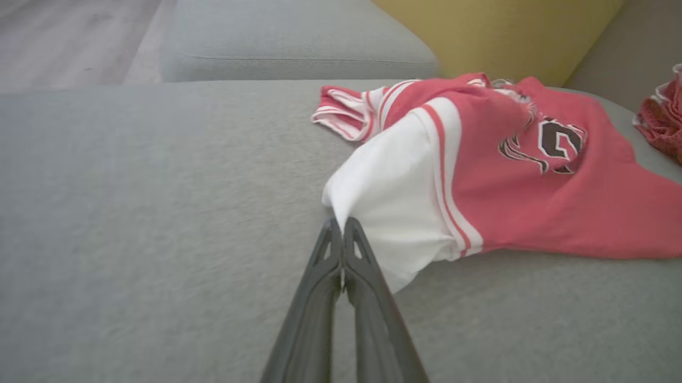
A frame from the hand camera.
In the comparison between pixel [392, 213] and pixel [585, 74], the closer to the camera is pixel [392, 213].
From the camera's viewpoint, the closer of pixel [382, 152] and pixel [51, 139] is pixel [382, 152].
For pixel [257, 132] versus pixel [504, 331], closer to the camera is pixel [504, 331].
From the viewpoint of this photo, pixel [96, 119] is 21 cm away.
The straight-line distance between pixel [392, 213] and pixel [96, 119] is 26 cm.
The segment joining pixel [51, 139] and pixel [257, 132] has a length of 15 cm.
